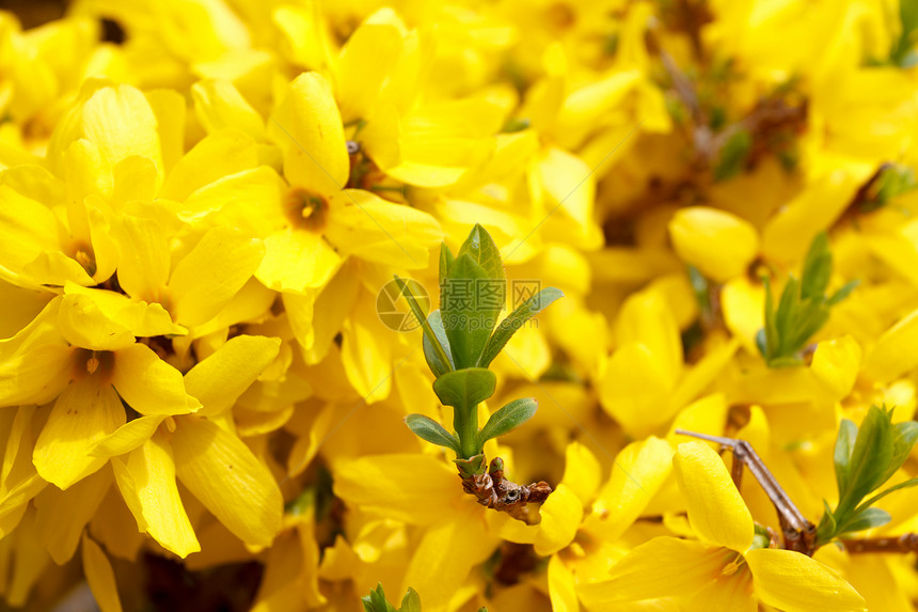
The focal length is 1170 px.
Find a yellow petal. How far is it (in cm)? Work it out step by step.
Position in the image: (659, 571)
Edges: (580, 594), (733, 551)
Apparent size = √((733 - 580)² + (594 - 551)²) = 159 px
Physical size ≈ 1.8 cm
Distance = focal length · physical size / apparent size = 1170 · 1.8 / 159 = 13.2 cm
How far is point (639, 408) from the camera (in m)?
0.16
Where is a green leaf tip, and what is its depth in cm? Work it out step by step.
Position in the image: (800, 308)
Edges: (769, 366), (827, 236)
Apparent size = √((827 - 769)² + (366 - 236)²) = 142 px
Physical size ≈ 1.9 cm
Distance = focal length · physical size / apparent size = 1170 · 1.9 / 142 = 15.7 cm
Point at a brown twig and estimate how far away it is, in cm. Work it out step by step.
Position in the image: (772, 488)
Edges: (683, 429), (816, 548)
Apparent size = √((816 - 683)² + (548 - 429)²) = 178 px
Physical size ≈ 2.1 cm
Distance = focal length · physical size / apparent size = 1170 · 2.1 / 178 = 13.8 cm
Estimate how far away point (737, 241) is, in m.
0.18
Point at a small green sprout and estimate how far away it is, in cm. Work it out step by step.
Position in the image: (471, 359)
Edges: (473, 229), (484, 504)
Apparent size = √((484 - 473)² + (504 - 229)²) = 275 px
Physical size ≈ 3.1 cm
Distance = focal length · physical size / apparent size = 1170 · 3.1 / 275 = 13.2 cm
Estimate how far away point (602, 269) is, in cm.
20.2
